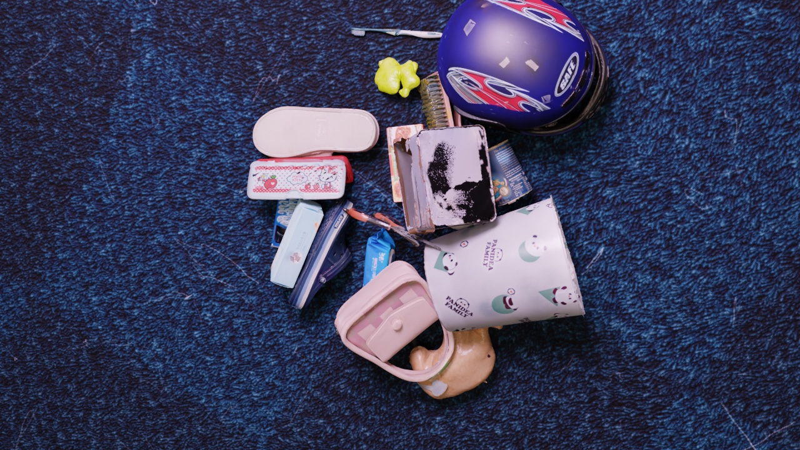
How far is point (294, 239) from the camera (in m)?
1.146
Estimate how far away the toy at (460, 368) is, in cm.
118.4
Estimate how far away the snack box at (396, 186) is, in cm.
116.6
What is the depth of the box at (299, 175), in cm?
115.7
